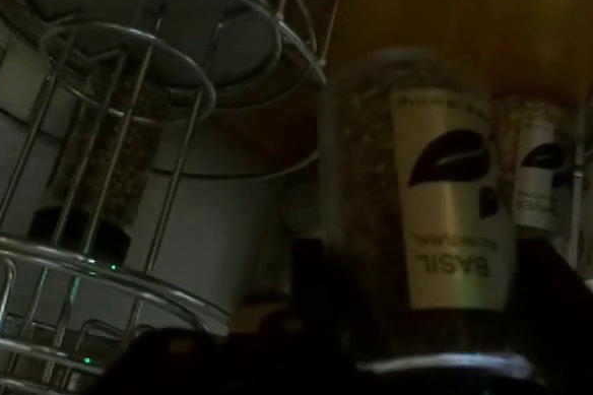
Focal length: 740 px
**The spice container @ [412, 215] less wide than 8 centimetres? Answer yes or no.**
Yes

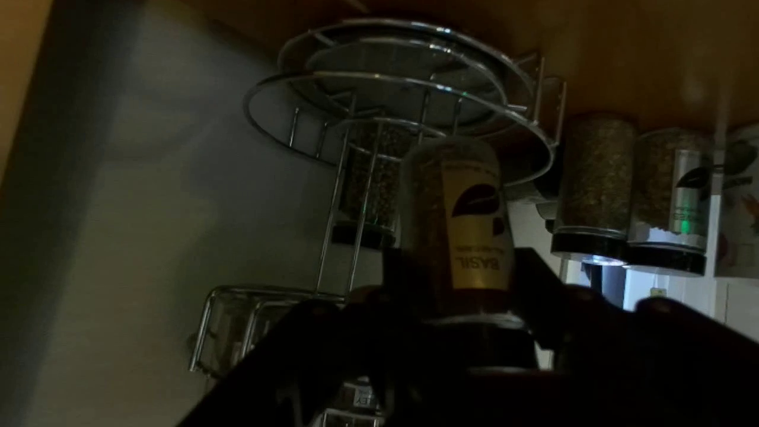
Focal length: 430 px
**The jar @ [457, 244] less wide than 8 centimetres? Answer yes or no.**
Yes

